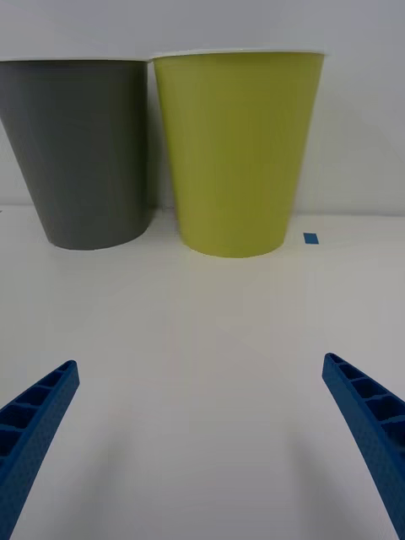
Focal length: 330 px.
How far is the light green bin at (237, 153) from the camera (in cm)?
36.5
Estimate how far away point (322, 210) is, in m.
0.57
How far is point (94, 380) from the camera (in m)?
0.26
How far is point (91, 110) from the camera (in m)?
0.37
